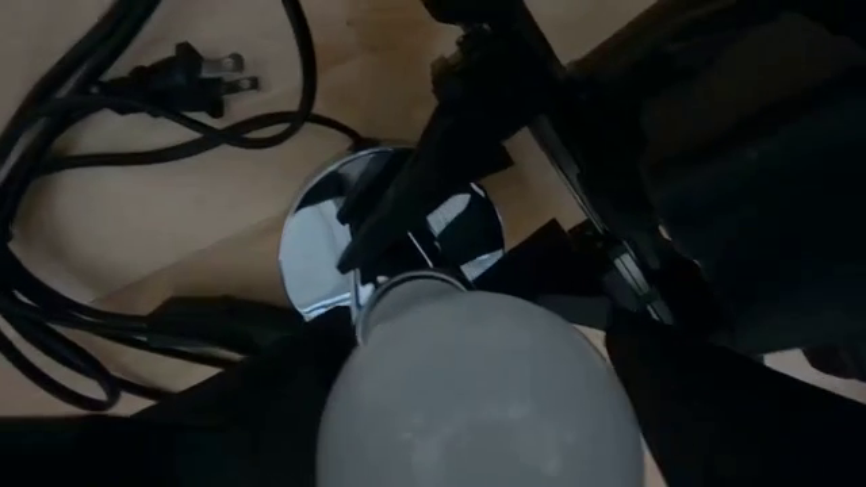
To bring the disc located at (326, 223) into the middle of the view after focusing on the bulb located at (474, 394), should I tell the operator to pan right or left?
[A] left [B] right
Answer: A
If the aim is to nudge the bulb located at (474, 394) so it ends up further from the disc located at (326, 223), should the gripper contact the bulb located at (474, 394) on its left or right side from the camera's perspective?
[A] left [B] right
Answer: A
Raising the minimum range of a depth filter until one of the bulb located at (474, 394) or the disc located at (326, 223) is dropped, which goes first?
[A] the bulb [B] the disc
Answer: A
